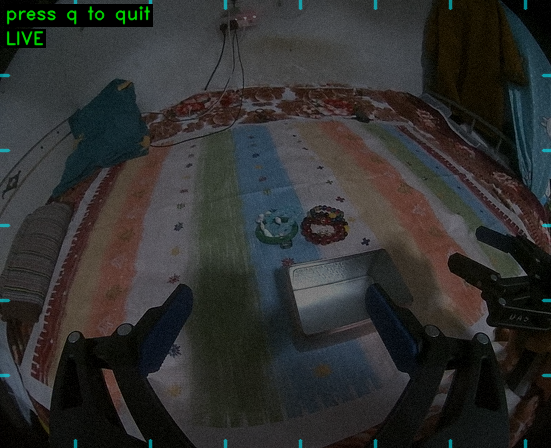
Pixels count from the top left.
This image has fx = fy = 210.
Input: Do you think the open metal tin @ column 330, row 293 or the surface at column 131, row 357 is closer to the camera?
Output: the surface at column 131, row 357
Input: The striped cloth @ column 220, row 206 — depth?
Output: 41.5cm
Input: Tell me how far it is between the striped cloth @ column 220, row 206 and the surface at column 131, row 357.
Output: 38.2cm
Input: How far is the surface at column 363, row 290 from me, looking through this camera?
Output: 28.5cm
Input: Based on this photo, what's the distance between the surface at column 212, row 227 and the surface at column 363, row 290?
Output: 27.7cm
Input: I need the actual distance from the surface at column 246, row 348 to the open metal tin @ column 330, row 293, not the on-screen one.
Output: 13.7cm
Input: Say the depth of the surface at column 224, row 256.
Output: 33.1cm
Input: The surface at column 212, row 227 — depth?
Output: 37.5cm
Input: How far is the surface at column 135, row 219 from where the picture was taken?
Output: 39.0cm
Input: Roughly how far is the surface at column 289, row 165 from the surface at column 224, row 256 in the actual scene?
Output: 29.2cm
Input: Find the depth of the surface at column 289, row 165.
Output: 51.2cm
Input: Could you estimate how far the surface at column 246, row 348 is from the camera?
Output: 23.1cm
